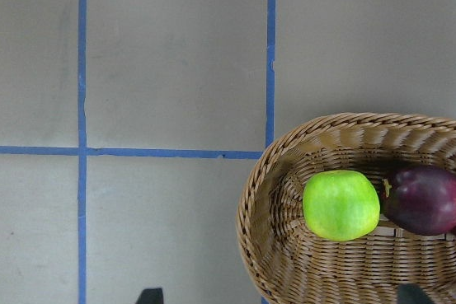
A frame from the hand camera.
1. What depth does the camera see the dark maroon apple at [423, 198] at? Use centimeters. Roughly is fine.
Looks like 39 cm.
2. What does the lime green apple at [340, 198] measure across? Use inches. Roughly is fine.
Best guess: 3 in.
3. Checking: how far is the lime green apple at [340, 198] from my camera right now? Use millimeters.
I'd say 389 mm.
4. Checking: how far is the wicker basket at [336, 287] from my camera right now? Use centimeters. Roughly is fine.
Roughly 46 cm.
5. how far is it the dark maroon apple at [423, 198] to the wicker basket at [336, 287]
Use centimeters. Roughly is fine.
About 15 cm, straight-line.
